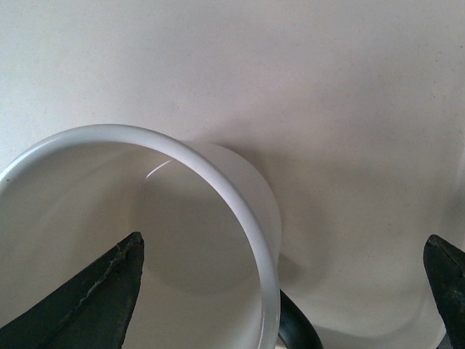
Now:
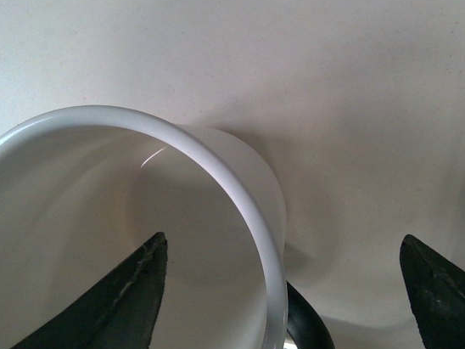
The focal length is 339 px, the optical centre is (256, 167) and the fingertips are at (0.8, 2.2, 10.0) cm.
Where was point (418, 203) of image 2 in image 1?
[405, 218]
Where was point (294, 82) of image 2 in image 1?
[290, 103]
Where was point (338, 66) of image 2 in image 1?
[332, 89]
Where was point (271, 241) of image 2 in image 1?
[265, 247]
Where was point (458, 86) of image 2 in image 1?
[442, 109]
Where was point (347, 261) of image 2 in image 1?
[338, 272]
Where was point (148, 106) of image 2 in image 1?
[153, 123]
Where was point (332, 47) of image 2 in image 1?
[326, 71]
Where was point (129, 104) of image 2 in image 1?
[136, 120]
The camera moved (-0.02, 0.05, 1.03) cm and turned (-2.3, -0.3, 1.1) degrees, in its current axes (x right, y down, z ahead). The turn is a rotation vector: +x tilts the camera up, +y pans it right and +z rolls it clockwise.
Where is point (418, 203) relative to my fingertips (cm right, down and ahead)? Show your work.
Match in image 1: (405, 218)
Lens distortion: small
Corrected for the turn = (405, 218) rotated by (2.3, 0.3, -1.1) degrees = (407, 201)
Disparity in x = 407 − 418 = -11 px
Pixels from centre = 407 − 256 = 151 px
Depth = (focal length × move right − pixels from centre × move ahead) ÷ disparity = (339 × (-0.02) − 151 × 1.03) ÷ (-11) = (-6.78 − 155.53) ÷ (-11) = -162.31 ÷ (-11) = 14.8 cm
Right of the camera = (x − centre x) × depth ÷ focal length = (418 − 256) × 14.8 ÷ 339 = 7.1 cm
Down from the camera = (y − centre y) × depth ÷ focal length = (203 − 167) × 14.8 ÷ 339 = 1.6 cm
Offset = (right, down, depth) − fingertips = (7.1, 1.6, 14.8) − (0.8, 2.2, 10.0) = (6.3, -0.6, 4.8) cm
Would closing now pinch that exact spot? no
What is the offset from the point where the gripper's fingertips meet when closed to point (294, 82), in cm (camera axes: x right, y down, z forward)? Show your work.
Match in image 1: (290, 103)
Lens distortion: small
Corrected for the turn = (290, 103) rotated by (2.3, 0.3, -1.1) degrees = (291, 88)
Disparity in y = 88 − 82 = 6 px, too small to triangulate
Estimated depth ≈ 15.4 cm
Right of the camera = (x − centre x) × depth ÷ focal length = (294 − 256) × 15.4 ÷ 339 = 1.7 cm
Down from the camera = (y − centre y) × depth ÷ focal length = (82 − 167) × 15.4 ÷ 339 = -3.9 cm
Offset = (right, down, depth) − fingertips = (1.7, -3.9, 15.4) − (0.8, 2.2, 10.0) = (0.9, -6.1, 5.4) cm
Would closing now pinch that exact spot? no
